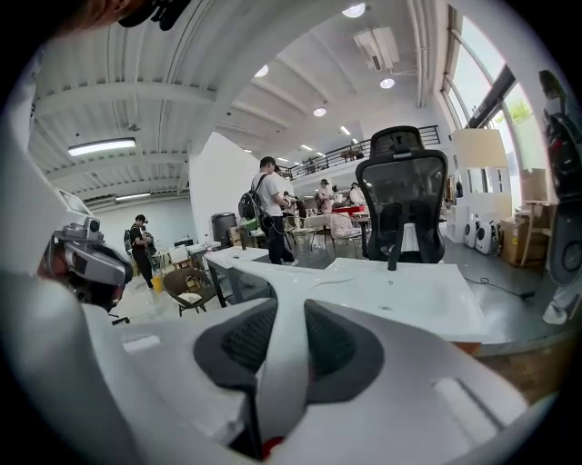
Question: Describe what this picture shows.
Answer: A wide fisheye view from a gripper shows a bright, white workshop-like room with tables, chairs, large windows on the right and several people standing in the background.

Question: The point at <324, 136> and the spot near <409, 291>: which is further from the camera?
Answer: point at <324, 136>

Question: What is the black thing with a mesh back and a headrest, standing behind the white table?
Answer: An office chair.

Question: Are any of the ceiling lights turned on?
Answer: Yes, several of the ceiling lights are on.

